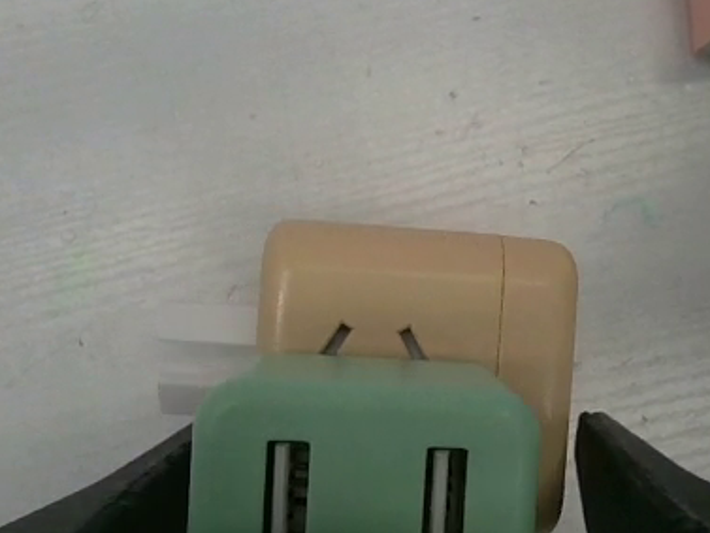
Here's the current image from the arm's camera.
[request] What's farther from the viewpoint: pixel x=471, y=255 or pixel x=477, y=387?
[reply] pixel x=471, y=255
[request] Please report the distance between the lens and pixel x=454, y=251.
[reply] about 13.0 cm
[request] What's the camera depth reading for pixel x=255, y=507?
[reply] about 8.3 cm
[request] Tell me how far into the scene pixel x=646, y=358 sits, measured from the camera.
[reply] about 18.2 cm
